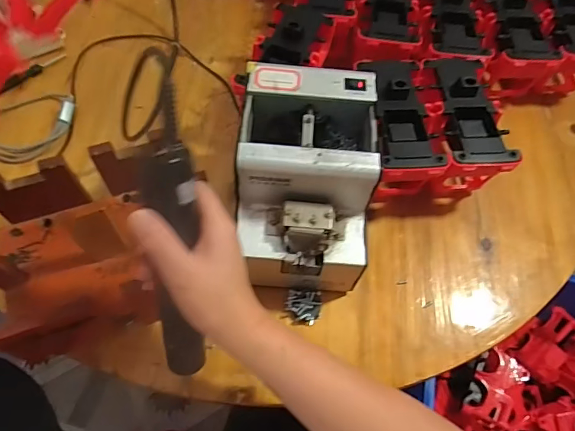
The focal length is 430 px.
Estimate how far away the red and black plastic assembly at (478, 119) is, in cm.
50.6
